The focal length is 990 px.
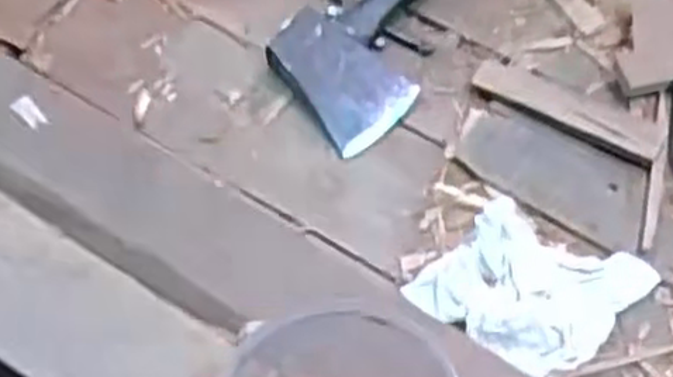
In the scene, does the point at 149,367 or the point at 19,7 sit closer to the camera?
the point at 149,367

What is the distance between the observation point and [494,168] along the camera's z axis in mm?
720

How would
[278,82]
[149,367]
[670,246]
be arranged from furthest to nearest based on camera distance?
[278,82] > [670,246] > [149,367]

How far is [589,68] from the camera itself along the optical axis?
0.77 metres

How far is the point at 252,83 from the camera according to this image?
773 mm

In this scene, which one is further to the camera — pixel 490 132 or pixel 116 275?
pixel 490 132

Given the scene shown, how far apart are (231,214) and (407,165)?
0.622 feet

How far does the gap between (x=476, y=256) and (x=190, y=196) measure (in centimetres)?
21.1

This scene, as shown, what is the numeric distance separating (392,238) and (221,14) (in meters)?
0.24

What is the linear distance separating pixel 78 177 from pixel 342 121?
22.0 cm

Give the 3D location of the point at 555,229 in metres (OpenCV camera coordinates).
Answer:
(0.157, 0.030, 0.694)

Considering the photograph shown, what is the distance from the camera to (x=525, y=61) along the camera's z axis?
0.78m

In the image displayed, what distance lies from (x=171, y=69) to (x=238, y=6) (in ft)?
0.26

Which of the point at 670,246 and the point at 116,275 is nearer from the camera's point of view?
the point at 116,275

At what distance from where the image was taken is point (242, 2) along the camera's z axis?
809 millimetres

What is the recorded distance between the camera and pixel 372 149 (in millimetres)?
743

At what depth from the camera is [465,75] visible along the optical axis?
757mm

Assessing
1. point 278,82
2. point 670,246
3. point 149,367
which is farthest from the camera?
point 278,82

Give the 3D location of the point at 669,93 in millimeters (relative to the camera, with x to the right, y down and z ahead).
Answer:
(255, -73, 740)

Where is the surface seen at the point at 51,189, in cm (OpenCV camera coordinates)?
(-16.2, 0.1, 58.4)

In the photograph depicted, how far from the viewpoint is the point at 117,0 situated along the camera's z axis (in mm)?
820

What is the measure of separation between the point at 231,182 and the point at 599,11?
1.048 feet

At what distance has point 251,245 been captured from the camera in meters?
0.57
